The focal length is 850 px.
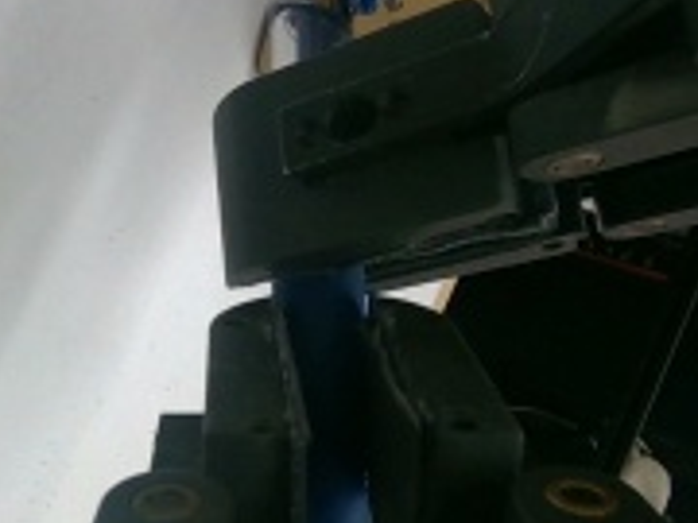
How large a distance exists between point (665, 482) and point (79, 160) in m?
0.99

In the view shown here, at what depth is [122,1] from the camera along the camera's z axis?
182 mm

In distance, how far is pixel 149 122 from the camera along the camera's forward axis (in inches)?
7.99

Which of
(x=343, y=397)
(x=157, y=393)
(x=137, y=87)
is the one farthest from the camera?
(x=157, y=393)

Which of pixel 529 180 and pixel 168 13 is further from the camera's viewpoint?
pixel 168 13

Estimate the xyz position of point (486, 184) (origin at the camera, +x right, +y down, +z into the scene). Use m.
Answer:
(0.014, -0.008, 0.093)

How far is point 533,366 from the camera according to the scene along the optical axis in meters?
1.60

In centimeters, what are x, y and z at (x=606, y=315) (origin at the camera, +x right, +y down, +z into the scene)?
(47.6, 10.5, 164.5)

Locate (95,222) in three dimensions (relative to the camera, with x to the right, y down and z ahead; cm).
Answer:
(-6.0, -0.9, 19.5)

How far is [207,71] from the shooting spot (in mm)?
218

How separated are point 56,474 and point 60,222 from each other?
0.07 m

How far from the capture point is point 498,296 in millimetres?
1773

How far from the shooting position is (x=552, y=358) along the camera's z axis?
1601 millimetres

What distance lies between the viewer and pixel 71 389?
0.20 m

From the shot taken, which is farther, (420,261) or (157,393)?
(157,393)

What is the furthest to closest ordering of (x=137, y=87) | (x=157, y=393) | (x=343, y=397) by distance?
(x=157, y=393), (x=137, y=87), (x=343, y=397)

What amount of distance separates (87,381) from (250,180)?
14.1 centimetres

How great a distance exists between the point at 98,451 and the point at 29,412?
0.04 meters

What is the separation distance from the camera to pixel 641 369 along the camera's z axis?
3.471ft

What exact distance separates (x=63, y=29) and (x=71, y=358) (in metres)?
0.08

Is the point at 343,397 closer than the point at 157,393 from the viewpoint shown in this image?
Yes

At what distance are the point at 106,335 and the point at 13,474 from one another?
42 millimetres

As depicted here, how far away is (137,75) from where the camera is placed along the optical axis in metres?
0.19
